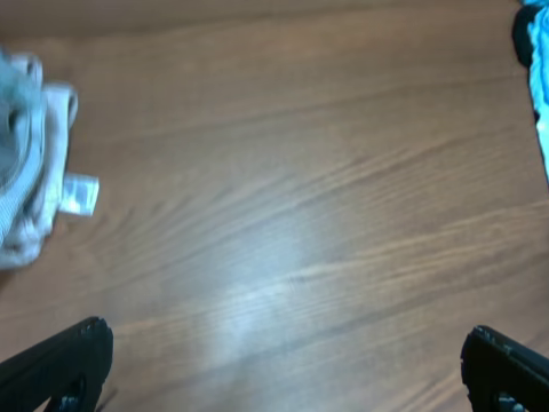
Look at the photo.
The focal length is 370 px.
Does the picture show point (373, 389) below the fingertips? yes
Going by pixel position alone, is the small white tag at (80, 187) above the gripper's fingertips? yes
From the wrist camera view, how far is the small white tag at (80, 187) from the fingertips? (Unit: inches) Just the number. 15.7
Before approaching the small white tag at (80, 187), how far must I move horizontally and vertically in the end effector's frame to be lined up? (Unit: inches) left: 9.2, down: 3.5
